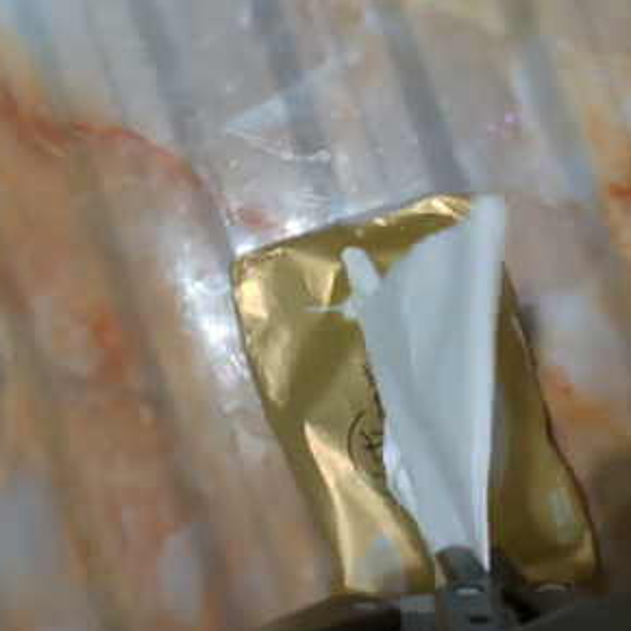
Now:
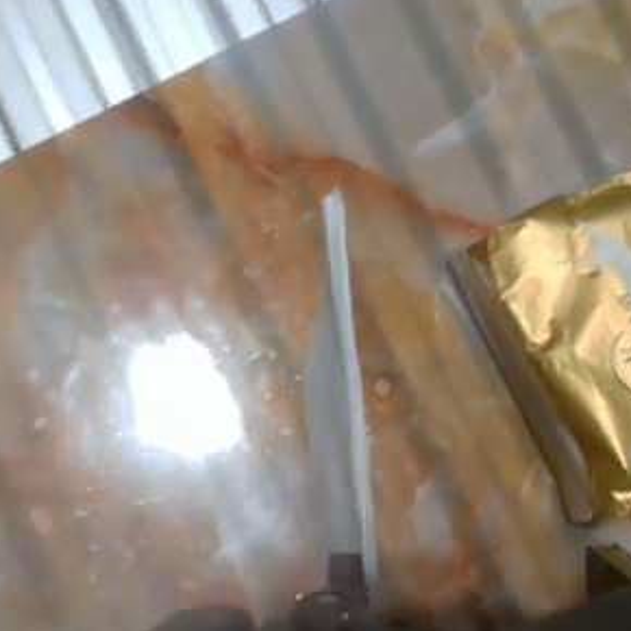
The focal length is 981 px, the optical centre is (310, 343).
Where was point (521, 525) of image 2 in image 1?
[282, 598]
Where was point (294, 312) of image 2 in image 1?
[56, 312]
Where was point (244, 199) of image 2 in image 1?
[15, 170]
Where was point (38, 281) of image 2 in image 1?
out of view
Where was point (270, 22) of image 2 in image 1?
out of view
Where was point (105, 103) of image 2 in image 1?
out of view
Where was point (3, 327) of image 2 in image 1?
out of view
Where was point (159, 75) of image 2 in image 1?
out of view
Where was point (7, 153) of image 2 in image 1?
out of view
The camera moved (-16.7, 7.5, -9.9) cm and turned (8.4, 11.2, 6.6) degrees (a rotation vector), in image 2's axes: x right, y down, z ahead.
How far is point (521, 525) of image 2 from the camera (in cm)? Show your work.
Match in image 1: (282, 598)
Lens distortion: small
With the camera's turn undone = (282, 598) rotated by (-8.4, -11.2, -6.6) degrees = (121, 780)
Shift in x = 121 - 521 = -400 px
Pixels from centre = 121 - 310 = -189 px
Depth = (focal length * move right - pixels from centre * move ahead) / shift = (981 * (-16.7) - (-189) * (-9.9)) / (-400) = (-16382.7 - 1871.1) / (-400) = -18253.8 / (-400) = 45.6 cm
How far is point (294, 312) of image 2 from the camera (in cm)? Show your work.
Match in image 1: (56, 312)
Lens distortion: small
With the camera's turn undone = (56, 312) rotated by (-8.4, -11.2, -6.6) degrees = (-159, 503)
Shift in x = -159 - 294 = -453 px
Pixels from centre = -159 - 310 = -469 px
Depth = (focal length * move right - pixels from centre * move ahead) / shift = (981 * (-16.7) - (-469) * (-9.9)) / (-453) = (-16382.7 - 4643.1) / (-453) = -21025.8 / (-453) = 46.4 cm
